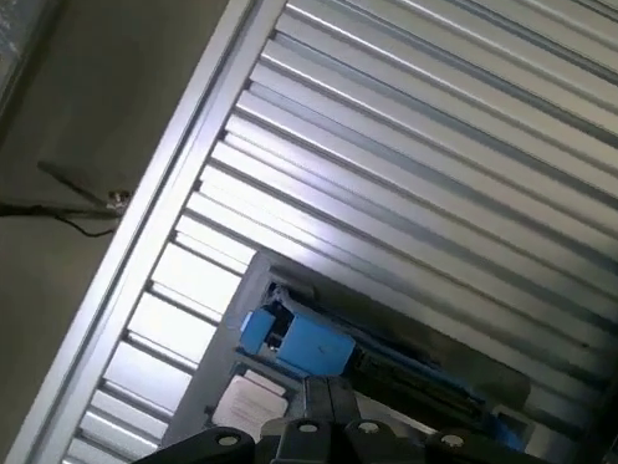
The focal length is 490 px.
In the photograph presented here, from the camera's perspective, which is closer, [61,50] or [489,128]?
[489,128]

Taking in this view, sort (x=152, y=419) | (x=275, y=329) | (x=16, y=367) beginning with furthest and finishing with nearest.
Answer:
(x=16, y=367) > (x=152, y=419) > (x=275, y=329)

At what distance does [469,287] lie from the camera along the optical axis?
1.148 ft

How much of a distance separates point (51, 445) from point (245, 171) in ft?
0.796

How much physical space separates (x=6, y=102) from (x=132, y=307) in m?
0.956

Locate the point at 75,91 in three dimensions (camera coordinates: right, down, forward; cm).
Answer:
(-56.7, -34.1, 116.6)

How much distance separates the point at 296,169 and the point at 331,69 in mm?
76

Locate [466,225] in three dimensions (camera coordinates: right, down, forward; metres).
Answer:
(0.111, -0.004, 0.350)

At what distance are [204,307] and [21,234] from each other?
1032 millimetres

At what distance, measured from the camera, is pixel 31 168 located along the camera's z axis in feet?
3.813

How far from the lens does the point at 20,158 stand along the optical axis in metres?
1.162

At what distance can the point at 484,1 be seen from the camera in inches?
13.88

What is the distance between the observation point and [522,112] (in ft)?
1.151

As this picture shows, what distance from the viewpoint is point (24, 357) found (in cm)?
116.0

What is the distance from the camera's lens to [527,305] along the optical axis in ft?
1.152

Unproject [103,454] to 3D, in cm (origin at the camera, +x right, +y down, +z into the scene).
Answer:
(-14.8, 16.1, 34.2)

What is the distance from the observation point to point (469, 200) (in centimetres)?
35.0

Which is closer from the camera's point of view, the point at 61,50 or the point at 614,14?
the point at 614,14

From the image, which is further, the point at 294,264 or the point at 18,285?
the point at 18,285

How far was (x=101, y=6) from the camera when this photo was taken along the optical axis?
3.848 ft

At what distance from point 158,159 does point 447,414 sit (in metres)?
0.253

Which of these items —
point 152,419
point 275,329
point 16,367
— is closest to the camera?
point 275,329

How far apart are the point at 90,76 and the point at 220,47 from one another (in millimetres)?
977
